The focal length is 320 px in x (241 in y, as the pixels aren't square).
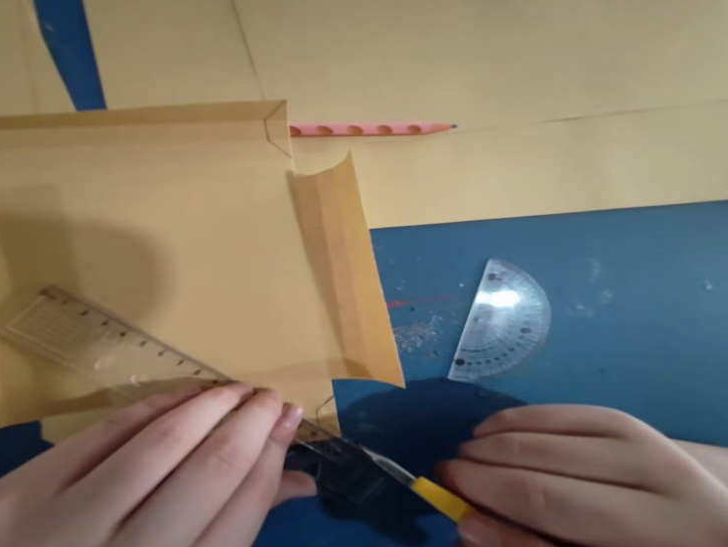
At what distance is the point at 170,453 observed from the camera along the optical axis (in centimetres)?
8.6

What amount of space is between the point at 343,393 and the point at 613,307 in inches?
6.73

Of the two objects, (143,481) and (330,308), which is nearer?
(143,481)

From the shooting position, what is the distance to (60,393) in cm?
11.9

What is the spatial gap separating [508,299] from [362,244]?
0.327 feet

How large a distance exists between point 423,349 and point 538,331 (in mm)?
68

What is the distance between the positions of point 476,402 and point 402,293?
3.55 inches

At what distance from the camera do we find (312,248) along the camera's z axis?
6.06 inches

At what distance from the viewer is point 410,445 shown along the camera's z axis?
0.534ft

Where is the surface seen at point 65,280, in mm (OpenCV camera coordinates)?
(-133, 4, 126)

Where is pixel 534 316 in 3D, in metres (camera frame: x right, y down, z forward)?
(0.093, 0.032, 0.187)

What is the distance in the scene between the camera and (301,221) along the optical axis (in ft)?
0.51

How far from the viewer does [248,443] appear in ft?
0.33

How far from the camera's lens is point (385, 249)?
0.553 feet

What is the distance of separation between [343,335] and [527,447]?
0.290ft

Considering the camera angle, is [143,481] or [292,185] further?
[292,185]

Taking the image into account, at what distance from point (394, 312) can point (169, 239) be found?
11.8 cm

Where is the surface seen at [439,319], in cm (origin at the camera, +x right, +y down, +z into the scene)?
(4.0, 3.3, 17.3)

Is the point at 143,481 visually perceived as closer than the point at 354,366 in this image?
Yes

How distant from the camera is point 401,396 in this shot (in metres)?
0.16

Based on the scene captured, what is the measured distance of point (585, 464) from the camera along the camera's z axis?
0.341 feet
